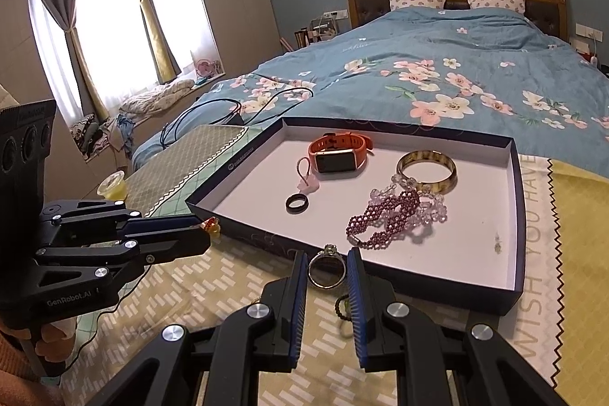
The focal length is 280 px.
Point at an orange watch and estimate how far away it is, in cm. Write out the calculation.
Pixel: (337, 152)
Opposite edges: (308, 153), (367, 151)
Size in pixels = √((367 - 308)² + (153 - 151)²) = 59 px
Real size ≈ 6.4 cm
Distance = focal length · real size / size in pixels = 280 · 6.4 / 59 = 30.4 cm
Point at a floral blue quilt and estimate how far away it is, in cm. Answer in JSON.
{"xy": [482, 70], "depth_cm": 74.5}
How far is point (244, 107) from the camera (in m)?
0.845
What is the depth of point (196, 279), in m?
0.220
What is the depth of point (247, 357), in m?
0.061
